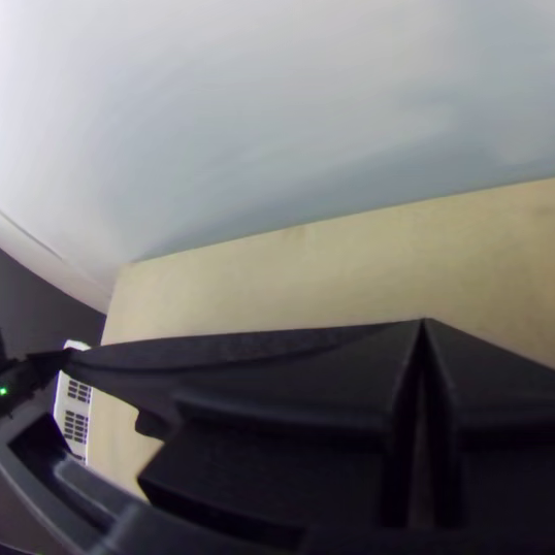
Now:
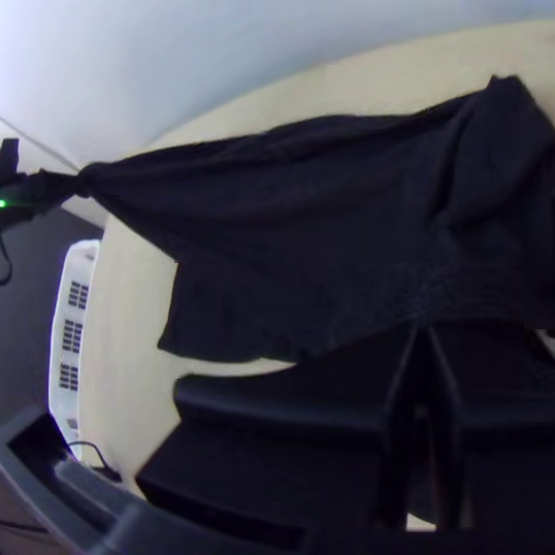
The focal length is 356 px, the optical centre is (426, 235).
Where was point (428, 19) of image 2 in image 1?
[403, 171]
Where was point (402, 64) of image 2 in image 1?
[377, 239]
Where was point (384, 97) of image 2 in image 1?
[359, 283]
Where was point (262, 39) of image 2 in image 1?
[231, 188]
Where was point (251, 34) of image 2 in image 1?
[219, 182]
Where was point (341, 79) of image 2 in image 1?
[315, 249]
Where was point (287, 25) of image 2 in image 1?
[254, 176]
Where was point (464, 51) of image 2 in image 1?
[442, 226]
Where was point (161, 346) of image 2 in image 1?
hidden
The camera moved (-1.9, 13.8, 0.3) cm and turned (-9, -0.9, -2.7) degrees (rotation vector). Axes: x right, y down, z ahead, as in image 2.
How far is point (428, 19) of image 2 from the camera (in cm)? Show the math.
Match in image 1: (403, 171)
Lens distortion: too large to triangulate
Estimated depth ≈ 39.5 cm
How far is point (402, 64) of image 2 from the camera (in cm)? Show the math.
Match in image 1: (377, 239)
Lens distortion: too large to triangulate
Estimated depth ≈ 37.0 cm
